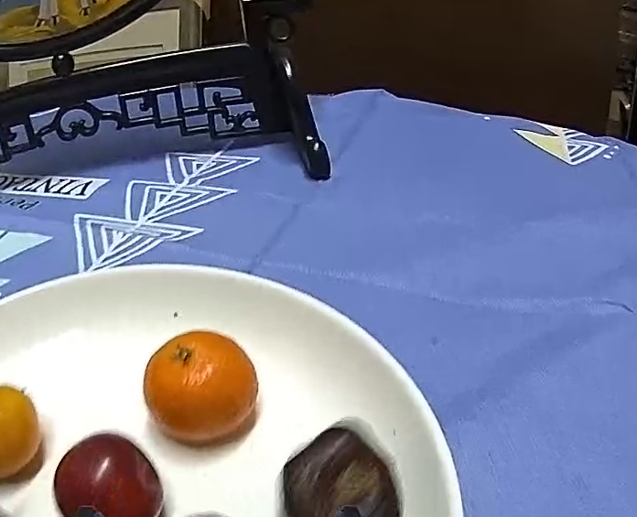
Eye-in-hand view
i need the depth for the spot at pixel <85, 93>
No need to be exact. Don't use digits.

Four hundred twenty-one millimetres.

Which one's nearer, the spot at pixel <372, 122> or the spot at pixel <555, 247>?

The spot at pixel <555, 247>.

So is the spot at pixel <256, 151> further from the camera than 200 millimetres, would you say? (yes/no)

Yes.

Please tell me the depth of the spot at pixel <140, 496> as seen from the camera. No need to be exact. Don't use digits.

One hundred sixty-three millimetres.

